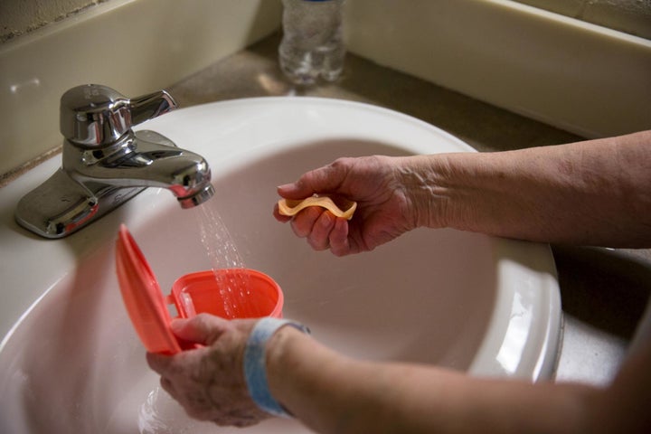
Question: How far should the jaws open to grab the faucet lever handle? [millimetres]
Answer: 47 millimetres

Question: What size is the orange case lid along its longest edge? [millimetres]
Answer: 102 millimetres

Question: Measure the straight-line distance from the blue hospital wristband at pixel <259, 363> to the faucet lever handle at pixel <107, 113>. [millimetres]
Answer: 238 millimetres

